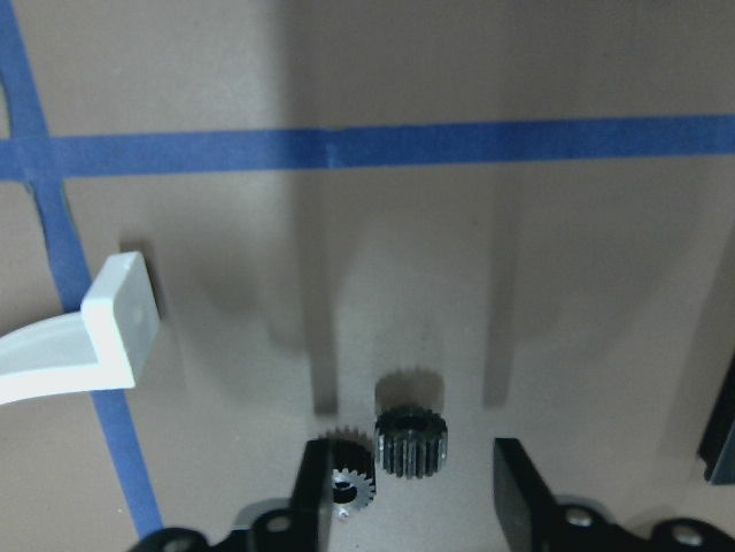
How far is the bearing gear at 411,443 from where the picture was taken (mm)? A rough figure will do. Answer: 153
How far from the camera would you say point 258,335 is (mm)? A rough figure will do. Answer: 153
camera to point 70,251 distance pls
Use mm. A rough figure will do. Answer: 139
Say how far the bearing gear at 411,443 is from point 70,251. Use mm. A rough figure will do. Answer: 106
Please report the distance between the lens and point 219,162. Use mm. A rough figure will do. Answer: 131
